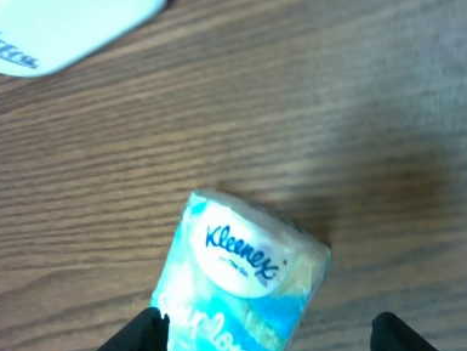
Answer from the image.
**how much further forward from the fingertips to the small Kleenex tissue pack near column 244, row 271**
Estimated 3.4 cm.

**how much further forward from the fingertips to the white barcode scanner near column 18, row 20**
Estimated 8.4 cm.

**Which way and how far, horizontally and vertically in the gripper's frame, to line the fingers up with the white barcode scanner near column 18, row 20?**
The gripper should go 9.7 cm left and 6.7 cm up.

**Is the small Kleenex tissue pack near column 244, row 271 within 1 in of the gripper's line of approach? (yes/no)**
Yes

